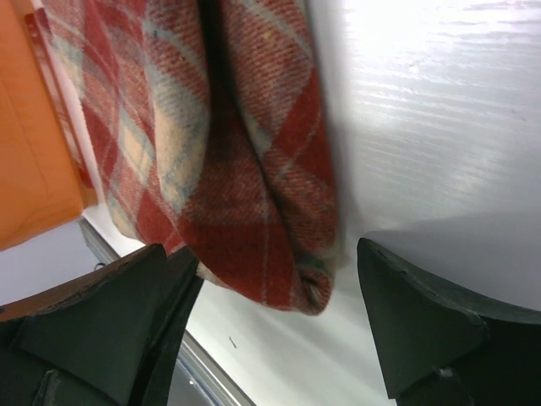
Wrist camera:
1. Work out how far the point at (292, 365) is from the camera's viewpoint. Reply in plain English.
Somewhere near 21.5cm.
2. From the camera, how far is the point at (166, 317)? Reply in plain English.
It's 16.3cm away.
3. So how far away from us is the point at (446, 258) in this picture? Reply in plain English.
Depth: 11.1cm.
